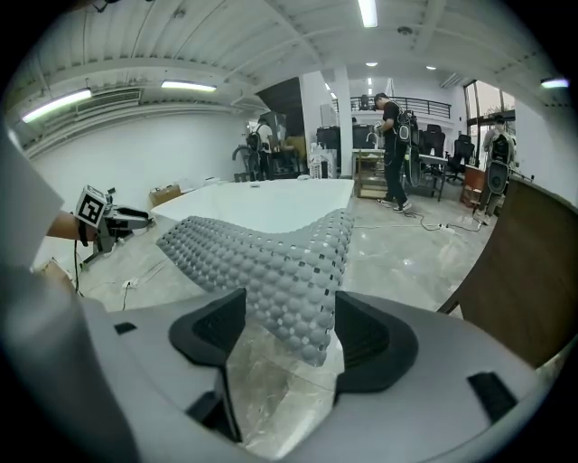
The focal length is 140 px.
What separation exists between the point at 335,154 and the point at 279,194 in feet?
6.87

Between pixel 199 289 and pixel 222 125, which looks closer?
pixel 199 289

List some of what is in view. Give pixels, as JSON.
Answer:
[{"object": "mat", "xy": [290, 297]}]

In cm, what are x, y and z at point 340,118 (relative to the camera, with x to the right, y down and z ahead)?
(98.3, -204.1, 208.4)

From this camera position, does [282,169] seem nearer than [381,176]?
No

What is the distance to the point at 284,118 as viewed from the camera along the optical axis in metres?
3.17

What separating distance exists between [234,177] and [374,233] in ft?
14.75

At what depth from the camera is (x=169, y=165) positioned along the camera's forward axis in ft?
8.59

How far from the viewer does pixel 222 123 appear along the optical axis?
348.7 centimetres

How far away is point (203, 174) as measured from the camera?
3443mm

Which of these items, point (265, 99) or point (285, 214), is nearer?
point (285, 214)

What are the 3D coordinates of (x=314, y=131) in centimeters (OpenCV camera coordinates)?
(64.1, -234.1, 295.2)

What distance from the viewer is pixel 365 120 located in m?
5.26

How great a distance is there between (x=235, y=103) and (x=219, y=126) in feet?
2.83

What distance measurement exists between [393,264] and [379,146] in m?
2.42

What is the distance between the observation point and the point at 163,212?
0.94m

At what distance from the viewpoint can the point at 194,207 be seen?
1.20m

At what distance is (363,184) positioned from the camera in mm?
2195
